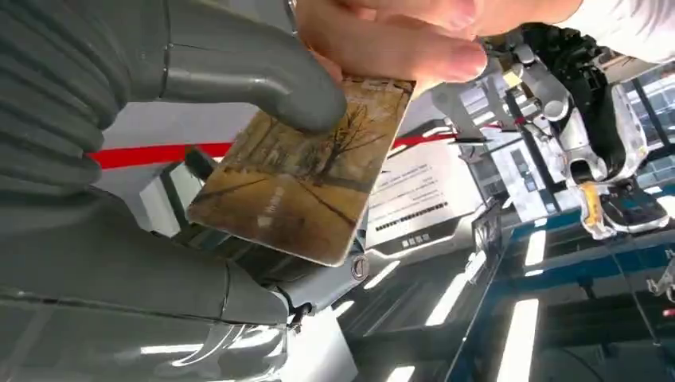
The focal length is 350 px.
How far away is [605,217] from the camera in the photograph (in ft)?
4.861

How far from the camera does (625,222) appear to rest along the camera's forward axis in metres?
1.481

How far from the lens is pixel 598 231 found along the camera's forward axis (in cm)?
147.9

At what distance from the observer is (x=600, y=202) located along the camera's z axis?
1.480 metres

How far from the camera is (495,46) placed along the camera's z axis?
58.20 inches

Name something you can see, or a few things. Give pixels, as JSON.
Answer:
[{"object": "card", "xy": [306, 171]}]

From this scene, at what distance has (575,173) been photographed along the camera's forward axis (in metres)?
1.337
